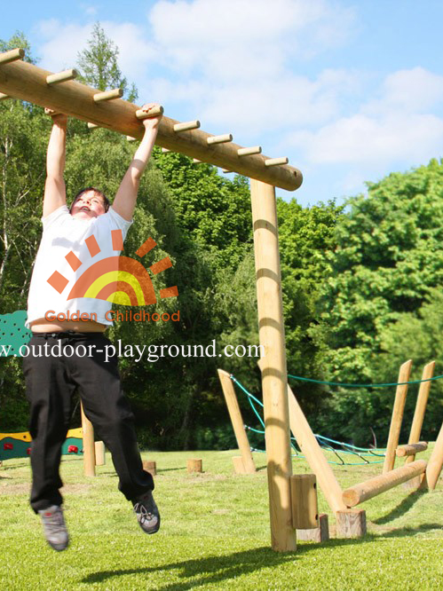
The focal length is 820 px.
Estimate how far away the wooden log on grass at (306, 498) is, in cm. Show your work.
Endpoints: (302, 474), (306, 529)
Actual size ≈ 38.1 cm
Apparent size = sqrt((306 - 302)^2 + (529 - 474)^2) = 55 px
Distance from the camera = focal length * actual size / apparent size = 820 * 38.1 / 55 = 568.0 cm
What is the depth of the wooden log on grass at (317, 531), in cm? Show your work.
Endpoints: (296, 529), (329, 529)
Actual size ≈ 25.9 cm
Apparent size = 329 - 296 = 33 px
Distance from the camera = focal length * actual size / apparent size = 820 * 25.9 / 33 = 643.6 cm
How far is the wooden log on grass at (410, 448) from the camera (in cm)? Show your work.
Endpoints: (396, 453), (427, 446)
Actual size ≈ 36.3 cm
Apparent size = sqrt((427 - 396)^2 + (453 - 446)^2) = 32 px
Distance from the camera = focal length * actual size / apparent size = 820 * 36.3 / 32 = 930.2 cm
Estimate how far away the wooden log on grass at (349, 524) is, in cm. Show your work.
Endpoints: (335, 524), (366, 524)
Actual size ≈ 27.1 cm
Apparent size = 366 - 335 = 31 px
Distance from the camera = focal length * actual size / apparent size = 820 * 27.1 / 31 = 716.8 cm
